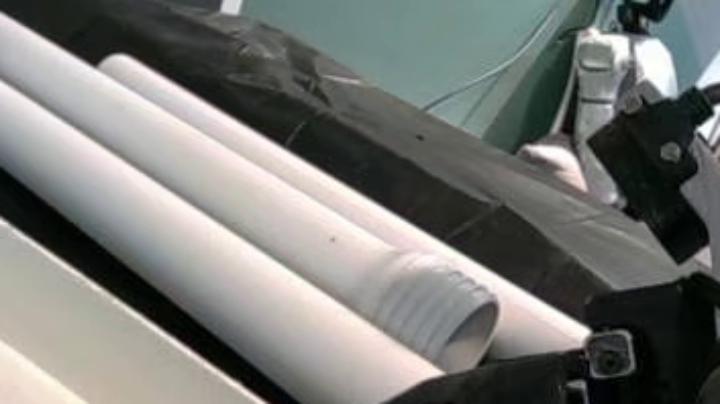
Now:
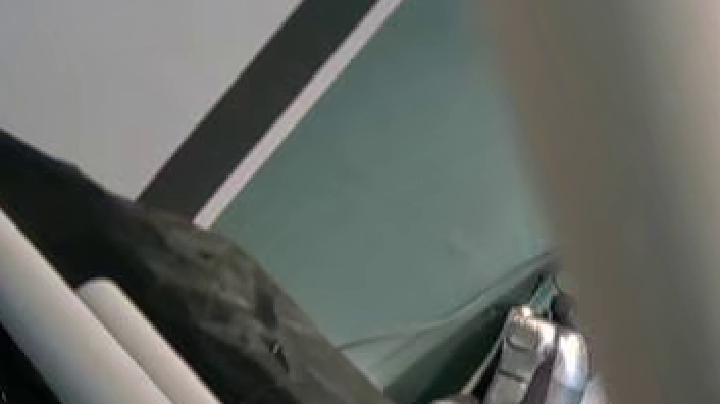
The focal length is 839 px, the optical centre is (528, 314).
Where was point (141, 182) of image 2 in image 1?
out of view
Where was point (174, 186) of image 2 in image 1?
out of view
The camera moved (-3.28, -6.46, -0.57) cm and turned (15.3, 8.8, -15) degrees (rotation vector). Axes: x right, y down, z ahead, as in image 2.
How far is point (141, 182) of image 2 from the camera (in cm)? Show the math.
Match in image 1: out of view, so can't triangulate
Depth ≈ 78.5 cm
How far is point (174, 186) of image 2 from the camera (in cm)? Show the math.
Match in image 1: out of view, so can't triangulate
Depth ≈ 79.9 cm
